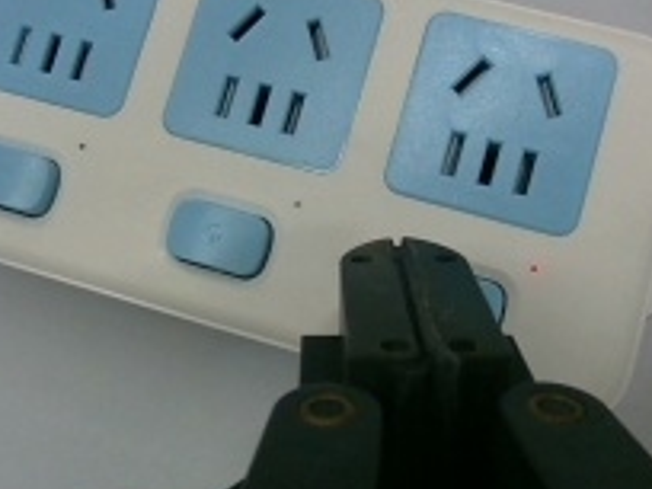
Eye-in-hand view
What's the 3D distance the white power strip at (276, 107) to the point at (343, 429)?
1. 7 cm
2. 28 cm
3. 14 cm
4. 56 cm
1. 7 cm
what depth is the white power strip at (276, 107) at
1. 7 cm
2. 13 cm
2. 13 cm
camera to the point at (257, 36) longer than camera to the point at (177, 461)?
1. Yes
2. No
2. No
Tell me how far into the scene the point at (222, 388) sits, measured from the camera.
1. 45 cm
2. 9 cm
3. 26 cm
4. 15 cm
4. 15 cm
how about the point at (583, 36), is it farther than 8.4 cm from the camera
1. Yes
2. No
1. Yes
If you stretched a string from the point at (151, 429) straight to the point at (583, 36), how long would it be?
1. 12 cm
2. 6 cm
1. 12 cm
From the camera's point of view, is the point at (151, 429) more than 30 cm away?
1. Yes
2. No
2. No
